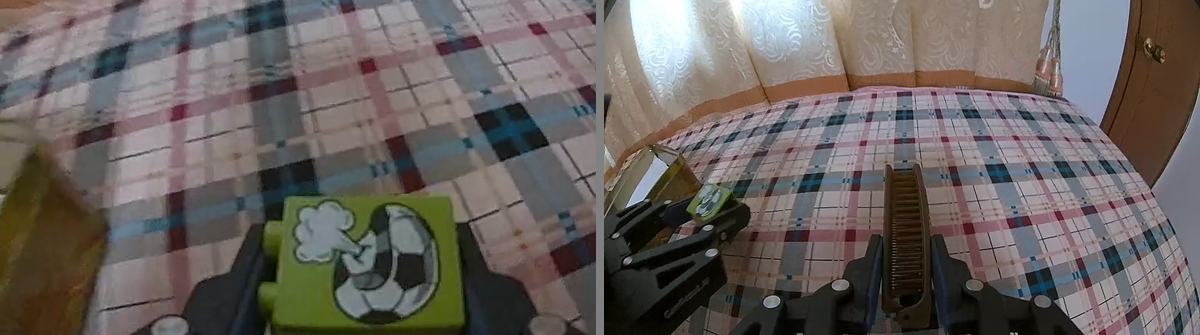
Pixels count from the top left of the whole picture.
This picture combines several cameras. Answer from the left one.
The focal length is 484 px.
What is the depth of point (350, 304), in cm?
8.9
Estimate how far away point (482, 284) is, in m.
0.090
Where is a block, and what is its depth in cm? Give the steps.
Position in the image: (369, 274)
Endpoints: (274, 280), (460, 279)
Apparent size = sqrt((460 - 274)^2 + (280 - 279)^2) = 186 px
Real size ≈ 3.8 cm
Depth = focal length * real size / apparent size = 484 * 3.8 / 186 = 9.9 cm
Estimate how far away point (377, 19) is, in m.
0.229
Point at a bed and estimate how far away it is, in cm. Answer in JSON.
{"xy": [452, 49], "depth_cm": 21.0}
